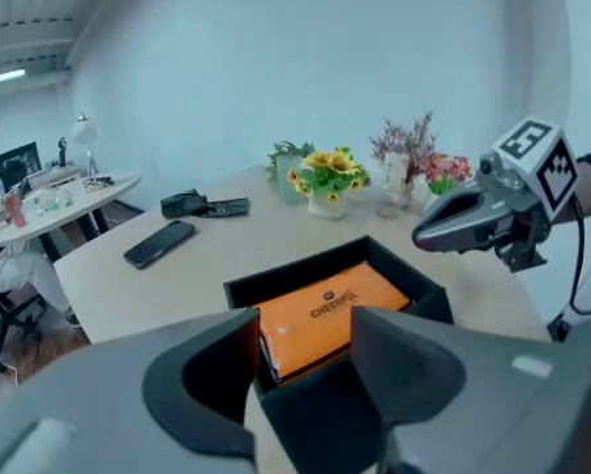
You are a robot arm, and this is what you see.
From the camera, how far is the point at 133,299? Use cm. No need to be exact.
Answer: 28 centimeters.
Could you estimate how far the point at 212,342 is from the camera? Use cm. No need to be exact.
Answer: 6 centimeters.
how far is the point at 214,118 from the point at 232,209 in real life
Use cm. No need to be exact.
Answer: 98 centimeters.
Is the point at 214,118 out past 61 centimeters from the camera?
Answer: Yes.
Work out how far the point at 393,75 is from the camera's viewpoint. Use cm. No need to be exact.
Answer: 64 centimeters.
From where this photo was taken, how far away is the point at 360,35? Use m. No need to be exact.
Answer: 0.59 meters.
